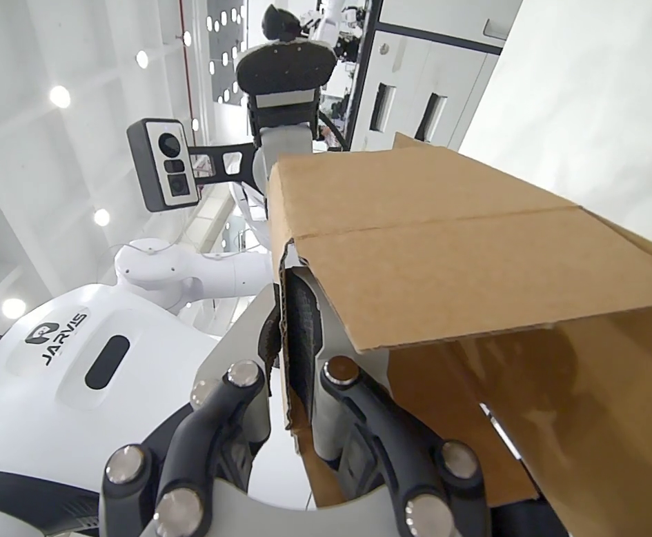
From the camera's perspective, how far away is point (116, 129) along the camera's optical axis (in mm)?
4869

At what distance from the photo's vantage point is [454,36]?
0.751 meters

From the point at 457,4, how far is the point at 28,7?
4.689 meters

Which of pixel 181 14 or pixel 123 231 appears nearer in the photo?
pixel 123 231

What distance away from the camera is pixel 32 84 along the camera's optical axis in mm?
3395

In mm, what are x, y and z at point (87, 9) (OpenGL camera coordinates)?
(-2983, 3259, -3993)

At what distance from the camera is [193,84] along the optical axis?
21.713 ft

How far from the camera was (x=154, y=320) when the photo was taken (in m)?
0.417

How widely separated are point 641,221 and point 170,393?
0.484 meters

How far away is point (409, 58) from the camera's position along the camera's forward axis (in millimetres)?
787

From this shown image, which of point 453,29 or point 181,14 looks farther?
point 181,14

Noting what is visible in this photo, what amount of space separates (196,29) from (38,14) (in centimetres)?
337.4

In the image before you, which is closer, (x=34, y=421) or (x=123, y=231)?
(x=34, y=421)

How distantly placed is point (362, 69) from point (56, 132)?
4638 millimetres

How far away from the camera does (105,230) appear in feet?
16.084

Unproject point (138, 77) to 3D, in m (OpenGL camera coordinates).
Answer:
(-2.994, 3.023, -5.195)

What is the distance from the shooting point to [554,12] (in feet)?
1.419

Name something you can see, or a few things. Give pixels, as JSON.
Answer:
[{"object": "carton", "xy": [469, 262]}]
